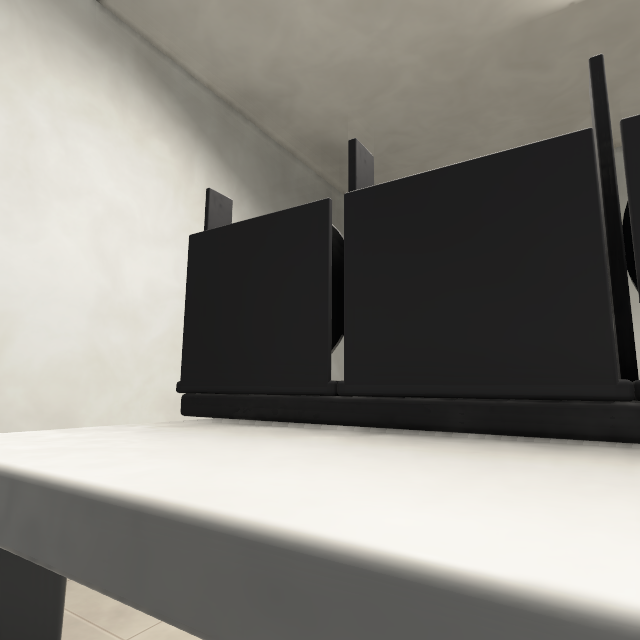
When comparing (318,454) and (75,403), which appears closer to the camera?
(318,454)

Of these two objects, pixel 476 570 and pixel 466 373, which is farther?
pixel 466 373

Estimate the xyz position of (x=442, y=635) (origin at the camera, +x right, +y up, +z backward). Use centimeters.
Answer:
(3.4, -8.8, -12.0)

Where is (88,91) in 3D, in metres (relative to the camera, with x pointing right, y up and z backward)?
(-1.372, 1.355, -2.536)

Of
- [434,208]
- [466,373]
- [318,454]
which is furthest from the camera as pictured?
[434,208]

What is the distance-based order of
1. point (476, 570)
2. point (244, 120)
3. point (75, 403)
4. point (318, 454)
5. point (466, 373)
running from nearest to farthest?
1. point (476, 570)
2. point (318, 454)
3. point (466, 373)
4. point (75, 403)
5. point (244, 120)

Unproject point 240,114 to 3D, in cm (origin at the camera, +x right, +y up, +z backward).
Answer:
(-68.6, 177.4, -369.2)

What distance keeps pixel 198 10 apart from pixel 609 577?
3.37 m

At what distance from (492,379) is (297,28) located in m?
3.08

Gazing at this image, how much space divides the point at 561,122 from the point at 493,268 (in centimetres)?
414.5

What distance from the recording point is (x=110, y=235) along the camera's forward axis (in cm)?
258.3

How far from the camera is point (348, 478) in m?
0.24

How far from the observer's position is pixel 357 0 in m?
2.61

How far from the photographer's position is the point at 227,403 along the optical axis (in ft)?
2.29

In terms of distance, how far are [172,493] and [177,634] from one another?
160.5cm

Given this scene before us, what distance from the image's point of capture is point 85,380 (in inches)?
94.01

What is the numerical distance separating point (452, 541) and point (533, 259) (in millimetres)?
422

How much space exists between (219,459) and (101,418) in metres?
2.49

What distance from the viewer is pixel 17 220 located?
216.1 cm

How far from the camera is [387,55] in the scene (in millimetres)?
3034

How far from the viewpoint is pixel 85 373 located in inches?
94.13

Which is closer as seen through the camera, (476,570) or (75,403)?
(476,570)

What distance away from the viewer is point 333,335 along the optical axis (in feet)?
2.33
